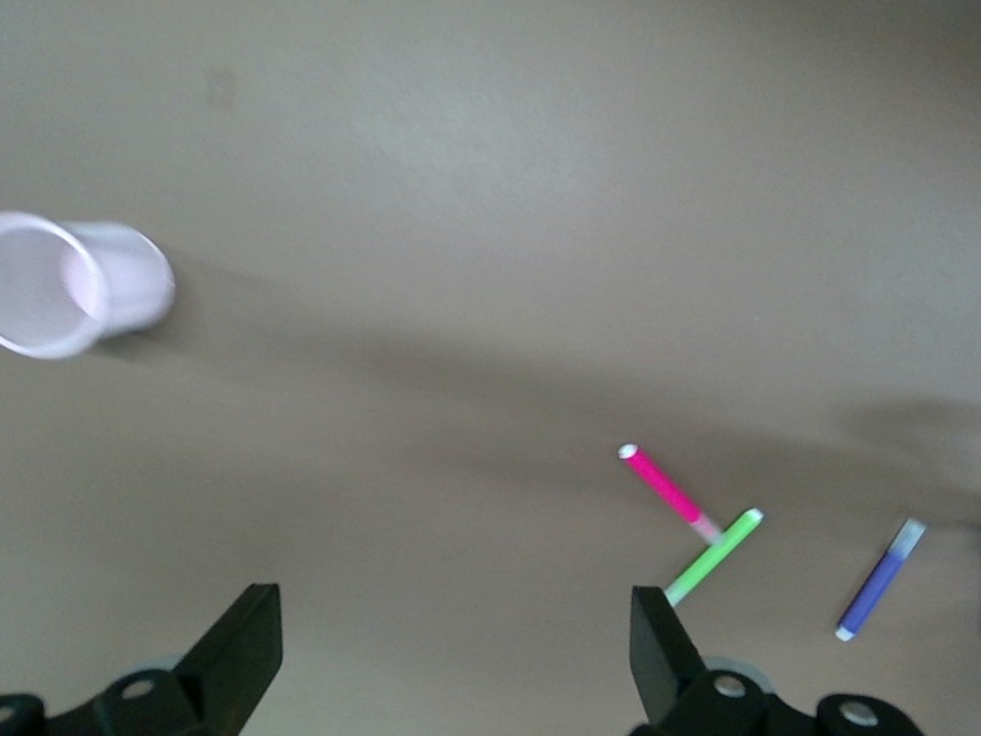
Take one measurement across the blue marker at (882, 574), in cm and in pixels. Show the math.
Physical size ≈ 13.6 cm
Opposite edges: (839, 639), (918, 521)
Size in the image = √((918 - 839)² + (639 - 521)²) = 142 px
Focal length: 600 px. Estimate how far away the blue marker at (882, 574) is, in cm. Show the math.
Depth = focal length · physical size / size in the image = 600 · 13.6 / 142 = 57.5 cm
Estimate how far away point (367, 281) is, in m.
0.486
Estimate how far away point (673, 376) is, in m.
0.515
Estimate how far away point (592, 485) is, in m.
0.535
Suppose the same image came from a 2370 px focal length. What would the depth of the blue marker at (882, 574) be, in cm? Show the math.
Depth = focal length · physical size / size in the image = 2370 · 13.6 / 142 = 227.0 cm
